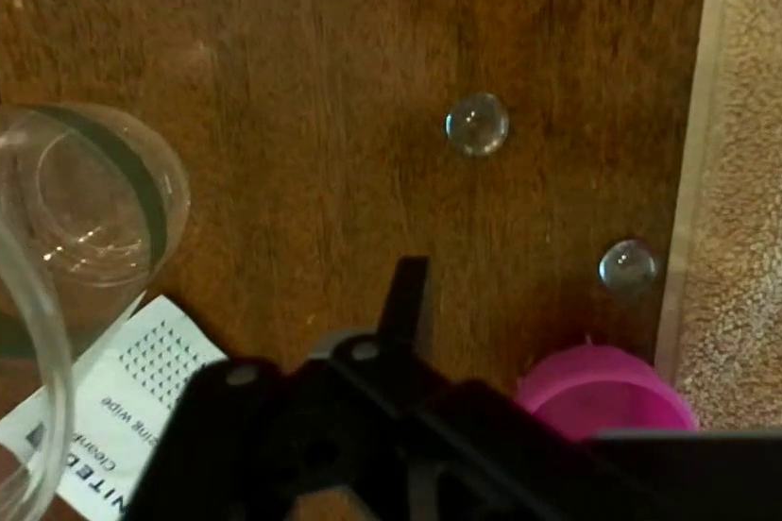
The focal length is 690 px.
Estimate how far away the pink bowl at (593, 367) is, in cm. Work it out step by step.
Real size ~ 4.6 cm
Opposite edges: (515, 393), (665, 381)
Size in the image = sqrt((665 - 515)**2 + (393 - 381)**2) = 150 px
Depth = focal length * real size / size in the image = 690 * 4.6 / 150 = 21.2 cm
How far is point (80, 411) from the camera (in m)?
0.232
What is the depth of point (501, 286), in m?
0.228
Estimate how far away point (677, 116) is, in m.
0.214
